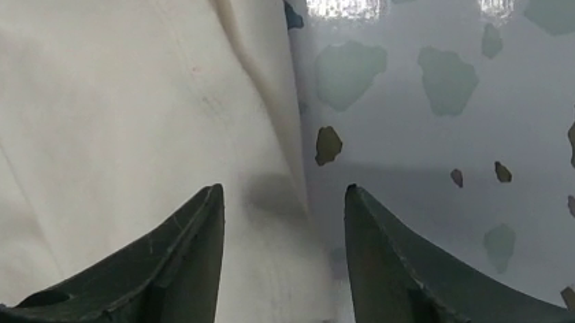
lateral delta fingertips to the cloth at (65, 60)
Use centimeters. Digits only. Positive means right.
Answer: -7.4
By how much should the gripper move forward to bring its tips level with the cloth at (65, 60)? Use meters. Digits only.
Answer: 0.054
